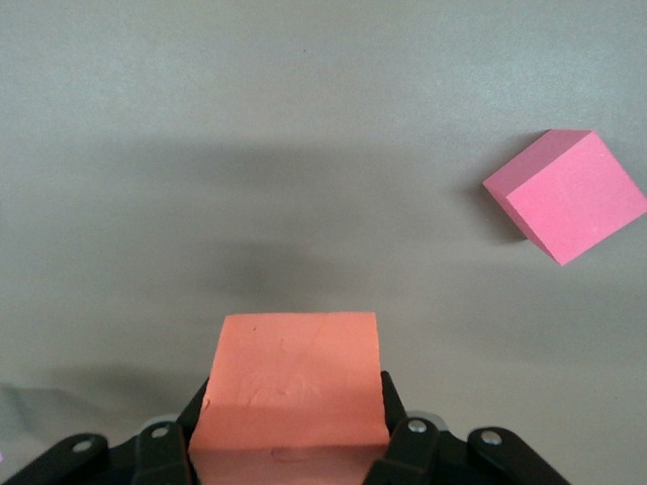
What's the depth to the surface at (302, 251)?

33.1 cm

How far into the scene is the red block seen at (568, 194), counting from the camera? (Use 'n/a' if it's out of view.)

23.2 cm

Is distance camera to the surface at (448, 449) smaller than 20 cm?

yes

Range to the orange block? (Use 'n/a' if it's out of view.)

13.3 cm

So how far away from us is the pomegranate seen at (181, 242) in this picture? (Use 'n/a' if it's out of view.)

n/a

